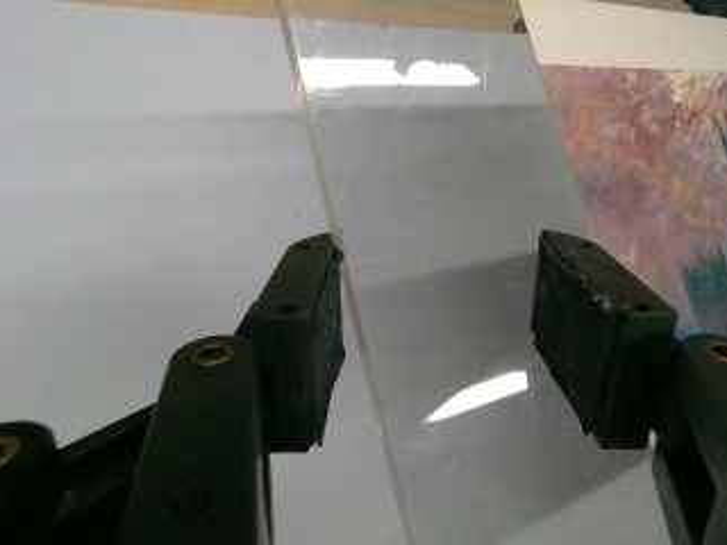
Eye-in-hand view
In this image, the depth of pixel (155, 289) is roughly 18.0 cm.
In this image, the depth of pixel (89, 107) is roughly 20.0 cm.
In this image, the depth of pixel (7, 194) is roughly 17.8 cm.
In this image, the depth of pixel (603, 314) is roughly 7.6 cm.
In this image, the depth of pixel (214, 189) is roughly 20.3 cm.
In this image, the depth of pixel (246, 73) is roughly 23.1 cm.
The 3D distance between pixel (3, 330) and pixel (155, 289) comes to 4.4 cm.
